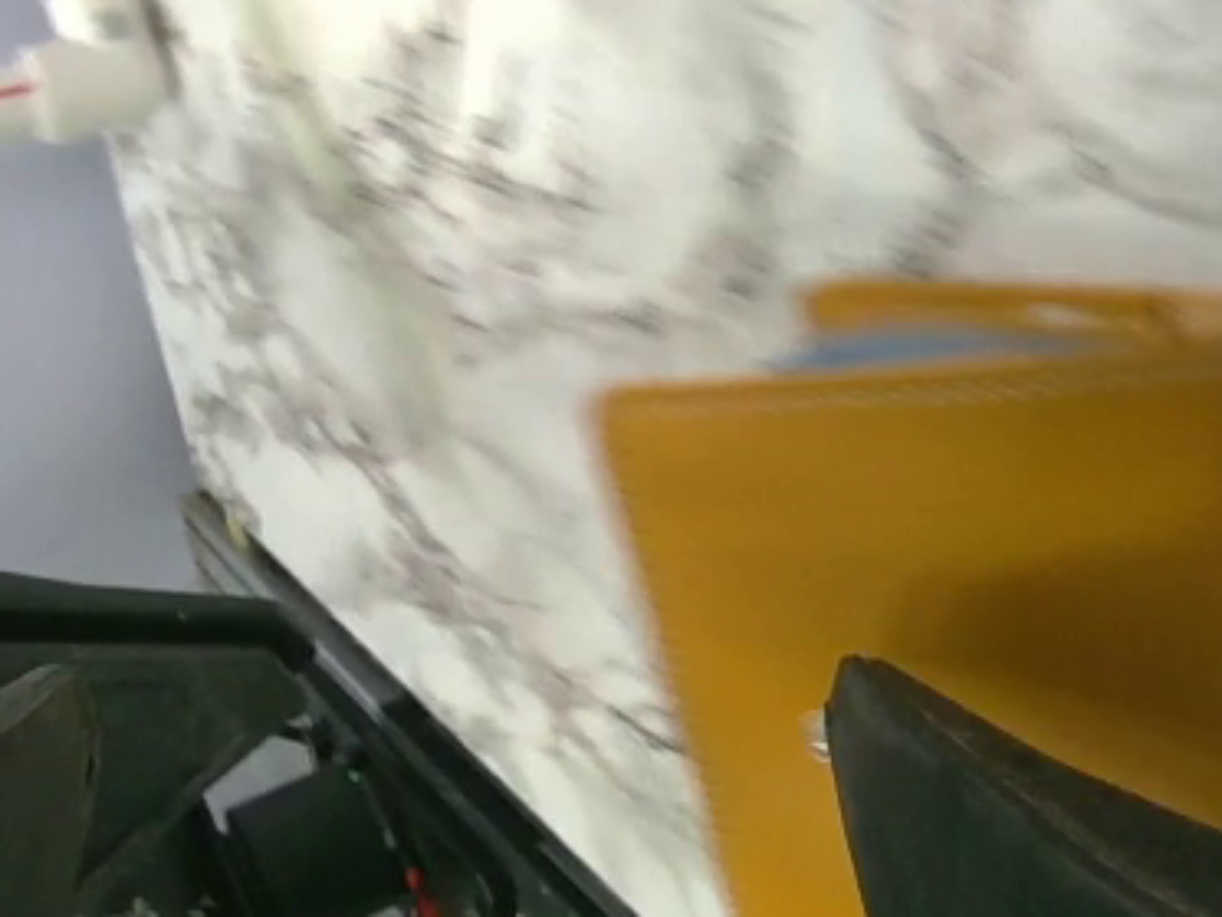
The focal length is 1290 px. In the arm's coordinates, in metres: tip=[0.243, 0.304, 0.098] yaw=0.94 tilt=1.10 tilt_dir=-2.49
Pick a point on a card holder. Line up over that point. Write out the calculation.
Card holder: at (1023, 497)
Where the gripper would land: (752, 583)
Offset right in the picture ≈ 0.025 m
Offset up in the picture ≈ 0.023 m
Picture right, in the arm's axes = (cos(yaw), sin(yaw)) = (cos(0.94), sin(0.94)) = (0.590, 0.808)
Picture up, in the arm's axes = (-sin(yaw), cos(yaw)) = (-0.808, 0.590)
Move = offset right × picture right + offset up × picture up = 0.025 × (0.590, 0.808) + 0.023 × (-0.808, 0.590) = (-0.004, 0.034) m
Goal = tip + move = (0.243, 0.304) + (-0.004, 0.034) = (0.239, 0.338) m
Distance to move = √((-0.004)² + 0.034²) = 0.034 m
Lined up before the move (within 0.02 m)? 0.034 ≥ 0.02, so no
